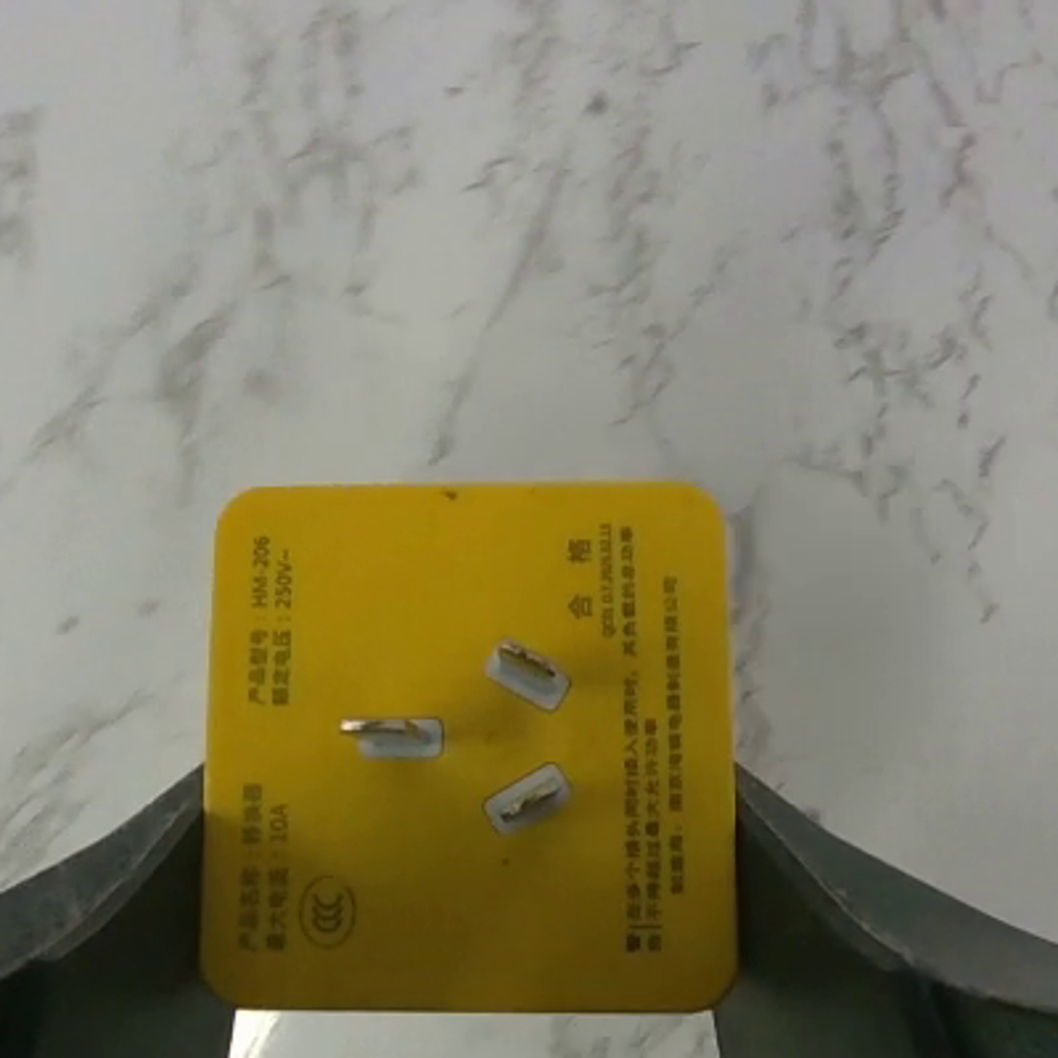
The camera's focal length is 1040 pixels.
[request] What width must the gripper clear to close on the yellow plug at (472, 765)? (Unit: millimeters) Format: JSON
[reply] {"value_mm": 58}
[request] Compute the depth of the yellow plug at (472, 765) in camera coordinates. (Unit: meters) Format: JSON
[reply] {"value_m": 0.114}
